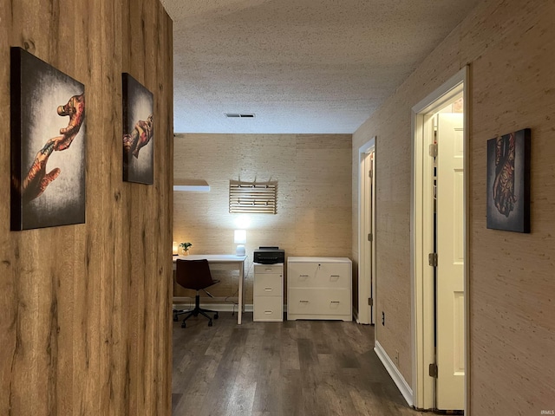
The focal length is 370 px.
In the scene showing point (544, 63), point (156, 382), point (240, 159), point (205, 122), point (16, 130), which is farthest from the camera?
point (240, 159)

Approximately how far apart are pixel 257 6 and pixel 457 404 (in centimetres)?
285

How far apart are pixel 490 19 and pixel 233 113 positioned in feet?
8.93

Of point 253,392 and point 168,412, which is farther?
point 253,392

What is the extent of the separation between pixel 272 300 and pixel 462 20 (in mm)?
3708

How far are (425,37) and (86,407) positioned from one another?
94.2 inches

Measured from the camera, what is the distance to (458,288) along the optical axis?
2.64m

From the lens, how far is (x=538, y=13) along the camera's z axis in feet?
4.47

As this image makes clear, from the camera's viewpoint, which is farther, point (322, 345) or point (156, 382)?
point (322, 345)

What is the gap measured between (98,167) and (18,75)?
16.8 inches

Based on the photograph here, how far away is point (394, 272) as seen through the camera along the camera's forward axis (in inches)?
127

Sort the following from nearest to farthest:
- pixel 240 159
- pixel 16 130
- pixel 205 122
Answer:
pixel 16 130
pixel 205 122
pixel 240 159

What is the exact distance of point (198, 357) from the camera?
362cm

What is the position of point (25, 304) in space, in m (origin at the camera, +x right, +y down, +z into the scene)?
(-0.60, 0.23, 0.90)

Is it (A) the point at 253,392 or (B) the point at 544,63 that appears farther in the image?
(A) the point at 253,392

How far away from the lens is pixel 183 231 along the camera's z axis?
532 cm

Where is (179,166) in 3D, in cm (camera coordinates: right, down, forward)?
(-140, -59, 531)

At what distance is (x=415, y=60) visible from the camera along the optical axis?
2.51m

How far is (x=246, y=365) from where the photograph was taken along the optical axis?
3451 mm

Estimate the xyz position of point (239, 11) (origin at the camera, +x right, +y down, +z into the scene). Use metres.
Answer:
(-0.19, -0.98, 1.86)

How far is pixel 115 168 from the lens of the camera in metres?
1.37

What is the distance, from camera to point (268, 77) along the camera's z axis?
9.30 feet

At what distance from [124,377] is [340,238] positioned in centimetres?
410
